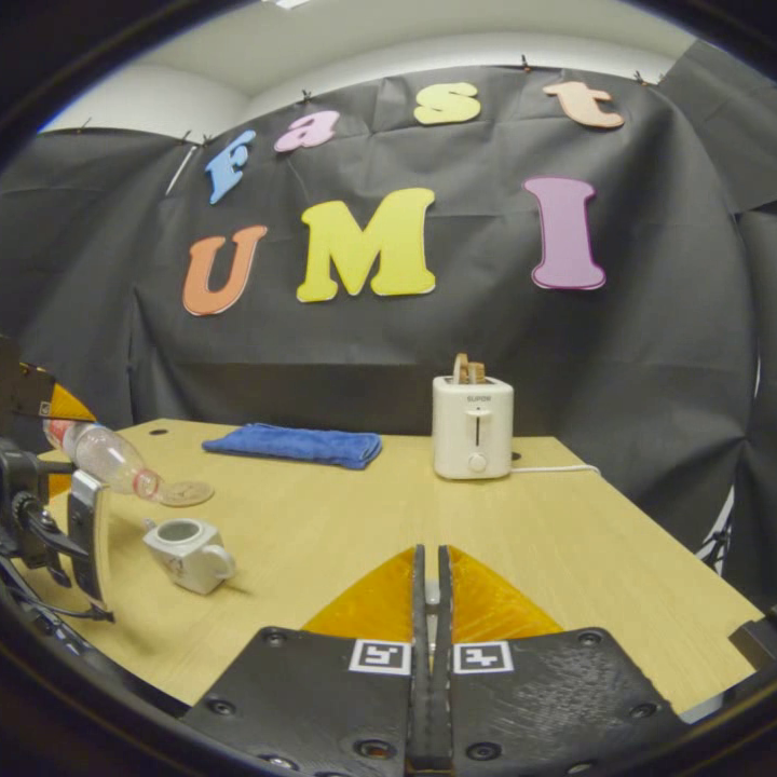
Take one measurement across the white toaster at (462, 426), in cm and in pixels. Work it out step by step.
Real size ~ 12.0 cm
Opposite edges: (432, 426), (512, 428)
Size in pixels = sqrt((512 - 432)**2 + (428 - 426)**2) = 80 px
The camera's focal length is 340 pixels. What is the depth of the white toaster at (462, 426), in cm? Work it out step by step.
Depth = focal length * real size / size in pixels = 340 * 12.0 / 80 = 51.0 cm
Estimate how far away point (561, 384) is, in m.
0.69
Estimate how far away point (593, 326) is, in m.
0.63
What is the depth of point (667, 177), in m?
0.50
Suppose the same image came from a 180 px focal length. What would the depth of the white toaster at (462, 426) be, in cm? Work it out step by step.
Depth = focal length * real size / size in pixels = 180 * 12.0 / 80 = 27.0 cm
